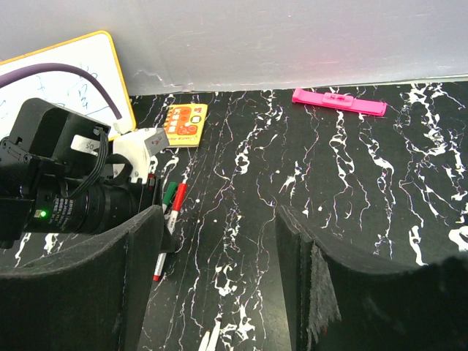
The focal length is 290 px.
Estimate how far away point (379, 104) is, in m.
0.483
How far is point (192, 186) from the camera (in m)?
0.480
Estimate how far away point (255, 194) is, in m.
0.448
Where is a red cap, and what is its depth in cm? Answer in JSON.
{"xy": [183, 186], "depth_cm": 42.9}
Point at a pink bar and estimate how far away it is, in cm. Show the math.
Pixel: (338, 102)
Endpoints: (293, 94), (385, 109)
Size in the image = √((385 − 293)² + (109 − 94)²) = 93 px
Physical size ≈ 15.7 cm
Depth = focal length × physical size / size in the image = 290 × 15.7 / 93 = 49.0 cm
